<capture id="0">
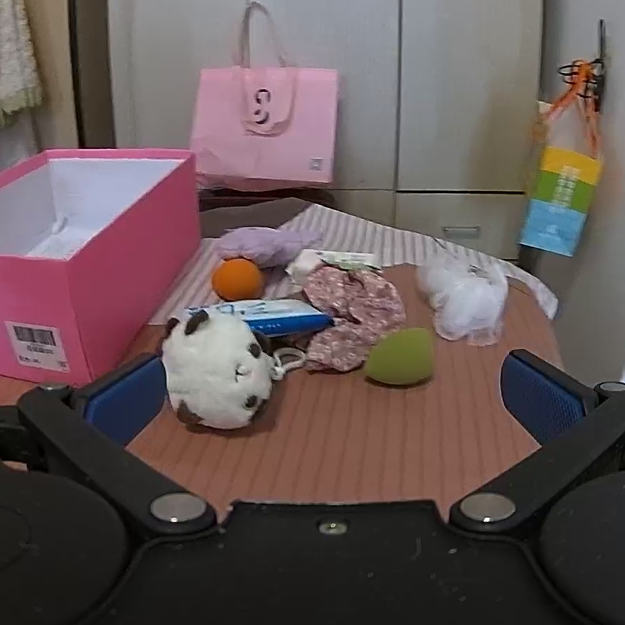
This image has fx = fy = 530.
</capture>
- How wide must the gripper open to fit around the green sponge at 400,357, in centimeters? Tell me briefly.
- About 4.9 cm across.
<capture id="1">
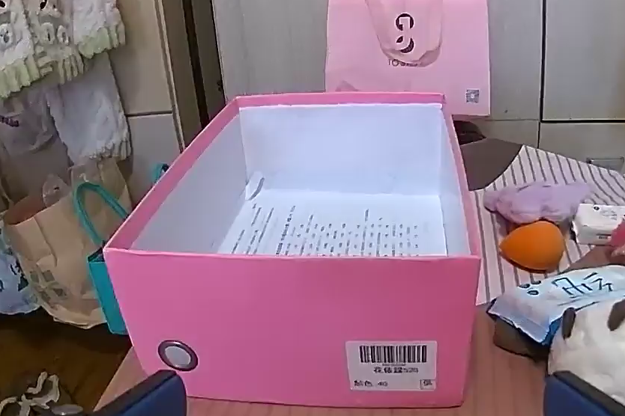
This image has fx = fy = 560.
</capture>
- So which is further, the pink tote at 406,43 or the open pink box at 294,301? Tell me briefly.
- The pink tote, by depth.
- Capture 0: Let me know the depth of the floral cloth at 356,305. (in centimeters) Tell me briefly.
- The camera is 41.0 cm from the floral cloth at 356,305.
